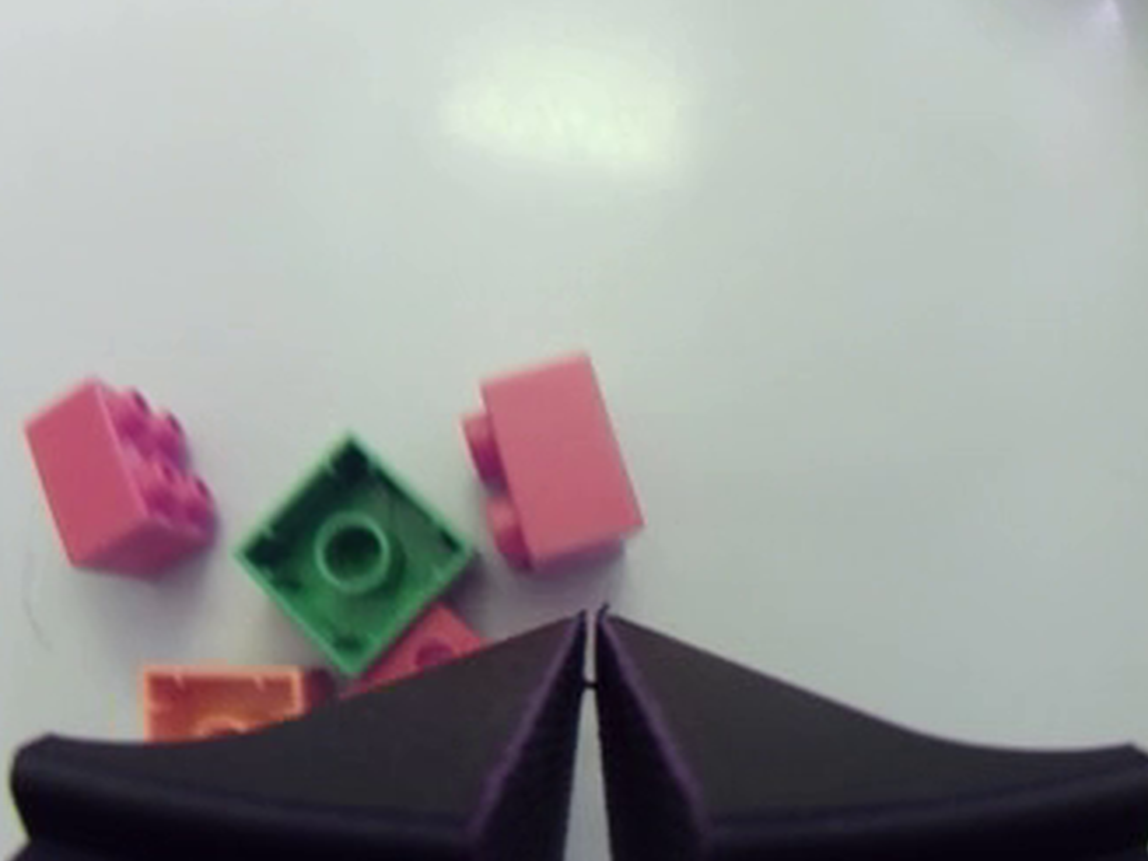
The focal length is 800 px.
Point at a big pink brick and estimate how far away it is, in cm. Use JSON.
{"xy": [537, 435], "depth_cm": 12.9}
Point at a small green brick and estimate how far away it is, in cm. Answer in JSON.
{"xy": [351, 554], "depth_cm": 13.9}
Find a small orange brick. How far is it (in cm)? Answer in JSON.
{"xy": [204, 698], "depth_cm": 12.6}
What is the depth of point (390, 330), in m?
0.165
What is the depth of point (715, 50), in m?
0.191
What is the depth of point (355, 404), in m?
0.161
